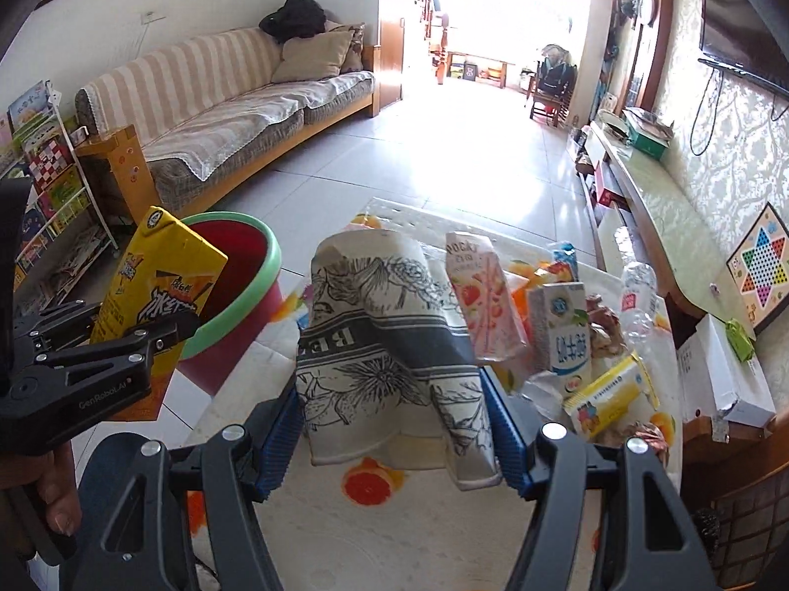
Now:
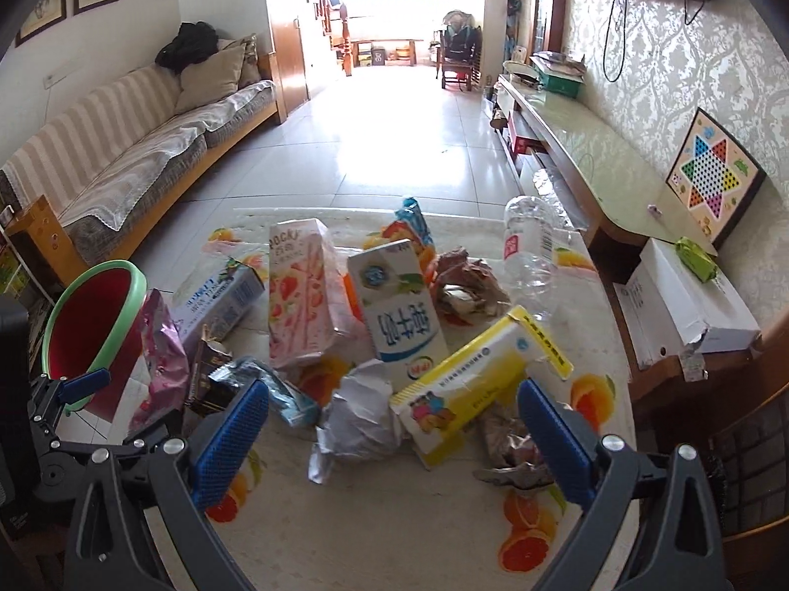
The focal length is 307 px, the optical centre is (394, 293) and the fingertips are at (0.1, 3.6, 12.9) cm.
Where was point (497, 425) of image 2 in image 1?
[611, 437]
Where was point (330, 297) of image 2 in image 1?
[513, 313]
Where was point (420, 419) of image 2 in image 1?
[582, 421]
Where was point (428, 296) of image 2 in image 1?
[588, 330]
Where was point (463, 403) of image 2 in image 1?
[605, 414]
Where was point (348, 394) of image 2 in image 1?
[530, 395]
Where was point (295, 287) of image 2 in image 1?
[478, 296]
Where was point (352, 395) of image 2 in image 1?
[533, 397]
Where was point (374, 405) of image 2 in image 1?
[550, 406]
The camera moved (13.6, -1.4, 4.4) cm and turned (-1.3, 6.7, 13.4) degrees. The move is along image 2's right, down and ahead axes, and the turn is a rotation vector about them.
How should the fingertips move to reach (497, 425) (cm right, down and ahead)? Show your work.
Match in image 1: (611, 437)
Lens distortion: too large to triangulate
Depth ≈ 20.3 cm
Right of the camera ≈ 7.7 cm
Down from the camera ≈ 9.8 cm
From the fingertips = (right, down, depth) - fingertips = (7.7, 9.8, 20.3) - (0.1, 3.6, 12.9) = (7.6, 6.2, 7.4) cm
If I closed now, would that point be between the fingertips? no
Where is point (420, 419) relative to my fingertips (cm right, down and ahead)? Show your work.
Match in image 1: (582, 421)
Lens distortion: too large to triangulate
Depth ≈ 18.1 cm
Right of the camera ≈ 1.7 cm
Down from the camera ≈ 8.0 cm
From the fingertips = (right, down, depth) - fingertips = (1.7, 8.0, 18.1) - (0.1, 3.6, 12.9) = (1.6, 4.4, 5.2) cm
If I closed now, would that point be between the fingertips? no
